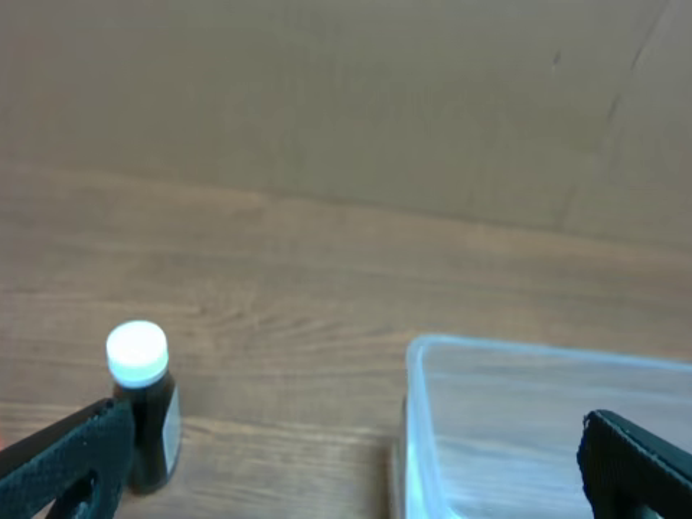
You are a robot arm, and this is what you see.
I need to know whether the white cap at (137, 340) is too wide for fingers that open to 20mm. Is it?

Yes.

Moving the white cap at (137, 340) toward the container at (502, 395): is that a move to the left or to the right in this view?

Right.

